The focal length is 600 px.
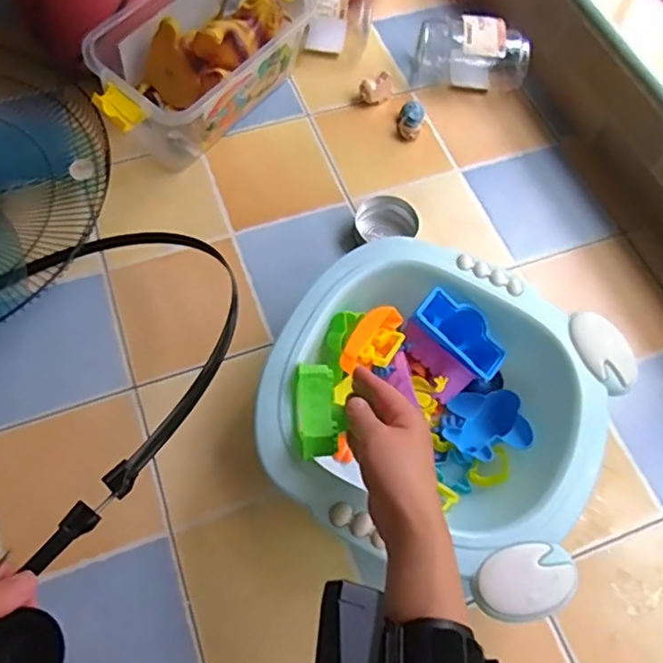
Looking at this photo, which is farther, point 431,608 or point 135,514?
point 135,514

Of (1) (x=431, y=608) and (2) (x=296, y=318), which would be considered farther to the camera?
(2) (x=296, y=318)

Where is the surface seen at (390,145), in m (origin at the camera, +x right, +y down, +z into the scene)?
(0.077, -0.243, 0.784)

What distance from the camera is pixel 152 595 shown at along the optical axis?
551 millimetres

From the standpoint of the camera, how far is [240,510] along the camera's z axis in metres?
0.580

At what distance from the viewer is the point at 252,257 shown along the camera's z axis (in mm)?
702

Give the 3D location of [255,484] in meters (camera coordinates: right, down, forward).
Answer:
(-0.074, 0.148, 0.590)

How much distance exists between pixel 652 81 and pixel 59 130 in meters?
0.721

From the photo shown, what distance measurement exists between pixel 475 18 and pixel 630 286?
402mm

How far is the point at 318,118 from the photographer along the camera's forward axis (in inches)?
31.29

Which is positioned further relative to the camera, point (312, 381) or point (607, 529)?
point (607, 529)

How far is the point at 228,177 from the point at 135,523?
416mm

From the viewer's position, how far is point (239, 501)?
58.3cm

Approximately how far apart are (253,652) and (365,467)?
235 mm

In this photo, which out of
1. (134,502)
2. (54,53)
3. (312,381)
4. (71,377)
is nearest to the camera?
(312,381)

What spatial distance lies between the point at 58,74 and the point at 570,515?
78.3cm

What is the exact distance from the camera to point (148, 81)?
28.59 inches

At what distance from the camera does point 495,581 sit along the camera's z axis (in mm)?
471

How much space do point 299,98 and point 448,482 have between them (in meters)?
0.527

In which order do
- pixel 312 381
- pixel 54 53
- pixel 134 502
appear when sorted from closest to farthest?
pixel 312 381
pixel 134 502
pixel 54 53

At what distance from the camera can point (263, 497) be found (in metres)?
0.585

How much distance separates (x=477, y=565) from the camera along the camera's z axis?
0.477 meters

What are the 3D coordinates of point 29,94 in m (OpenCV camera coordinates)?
(-0.402, -0.315, 0.778)
